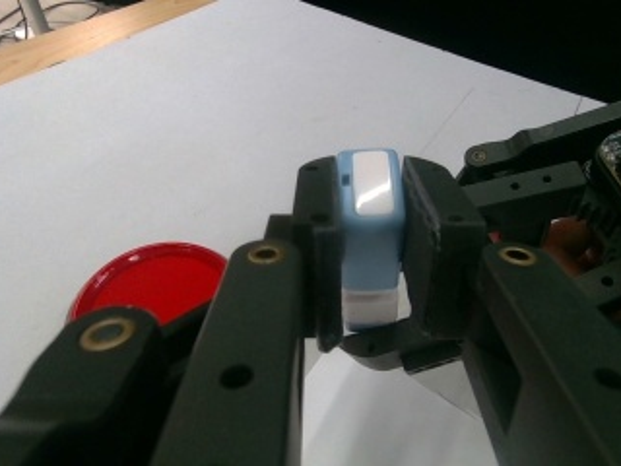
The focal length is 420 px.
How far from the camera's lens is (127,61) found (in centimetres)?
36.5

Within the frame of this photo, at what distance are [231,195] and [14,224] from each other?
11.7 centimetres

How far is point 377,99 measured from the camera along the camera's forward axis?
14.11 inches

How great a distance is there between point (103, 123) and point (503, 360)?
12.15 inches

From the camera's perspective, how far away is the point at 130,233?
24.2 centimetres

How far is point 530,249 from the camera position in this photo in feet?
0.256

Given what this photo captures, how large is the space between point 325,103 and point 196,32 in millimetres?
165

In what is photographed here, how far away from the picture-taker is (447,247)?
8.1cm

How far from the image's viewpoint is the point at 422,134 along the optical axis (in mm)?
328

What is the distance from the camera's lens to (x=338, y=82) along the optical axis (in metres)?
0.373

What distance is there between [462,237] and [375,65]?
1.190 feet

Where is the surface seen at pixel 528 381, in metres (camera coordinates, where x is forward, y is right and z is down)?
(0.059, 0.032, 0.022)

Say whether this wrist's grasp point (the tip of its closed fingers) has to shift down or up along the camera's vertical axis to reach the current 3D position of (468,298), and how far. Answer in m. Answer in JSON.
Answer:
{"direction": "down", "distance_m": 0.018}

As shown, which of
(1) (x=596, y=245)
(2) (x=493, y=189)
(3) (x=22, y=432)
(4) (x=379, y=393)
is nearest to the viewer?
(3) (x=22, y=432)

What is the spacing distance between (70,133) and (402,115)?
0.245 meters

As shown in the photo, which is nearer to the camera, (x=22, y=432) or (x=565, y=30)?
(x=22, y=432)

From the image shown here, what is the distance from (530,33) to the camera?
1.774 feet

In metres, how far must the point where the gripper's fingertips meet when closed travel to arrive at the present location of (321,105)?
0.258

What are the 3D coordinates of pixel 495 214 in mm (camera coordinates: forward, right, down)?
(141, 64, -6)

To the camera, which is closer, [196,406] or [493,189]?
[196,406]

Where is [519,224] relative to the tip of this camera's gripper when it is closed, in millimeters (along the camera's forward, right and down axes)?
(38, 62, 1)

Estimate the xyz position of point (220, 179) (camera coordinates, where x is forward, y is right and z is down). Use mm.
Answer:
(276, -58, -34)

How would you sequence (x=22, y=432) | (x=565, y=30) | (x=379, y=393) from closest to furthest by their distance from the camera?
(x=22, y=432) → (x=379, y=393) → (x=565, y=30)

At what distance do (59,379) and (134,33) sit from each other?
45.6cm

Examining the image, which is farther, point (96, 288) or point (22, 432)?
point (96, 288)

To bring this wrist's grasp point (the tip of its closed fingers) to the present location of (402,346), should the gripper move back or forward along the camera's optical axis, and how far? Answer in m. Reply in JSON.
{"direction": "forward", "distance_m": 0.019}

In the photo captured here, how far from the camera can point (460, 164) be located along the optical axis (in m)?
0.305
